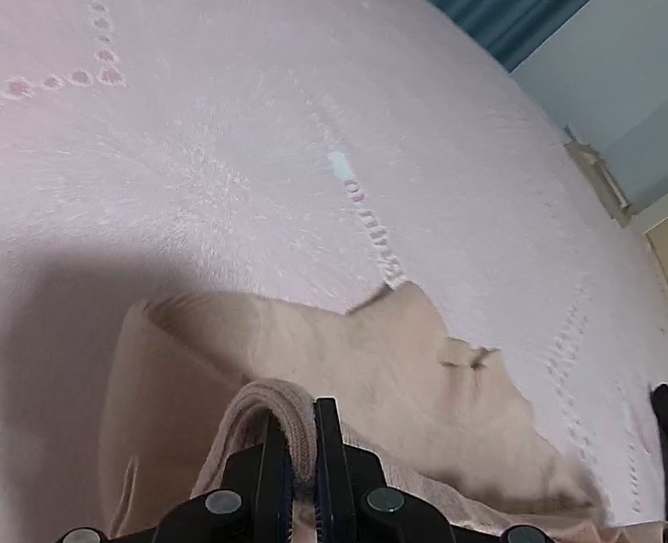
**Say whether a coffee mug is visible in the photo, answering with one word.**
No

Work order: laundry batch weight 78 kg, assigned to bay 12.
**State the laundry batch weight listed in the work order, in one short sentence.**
The laundry batch weight is 78 kg.

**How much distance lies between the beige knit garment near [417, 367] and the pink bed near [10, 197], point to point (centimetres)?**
25.3

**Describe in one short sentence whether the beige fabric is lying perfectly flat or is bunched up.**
The beige fabric is bunched up, with part of it pinched in the gripper.

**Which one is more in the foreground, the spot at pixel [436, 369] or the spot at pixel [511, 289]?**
spot at pixel [436, 369]

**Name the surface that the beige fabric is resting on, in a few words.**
A soft, pale pink bed-like surface

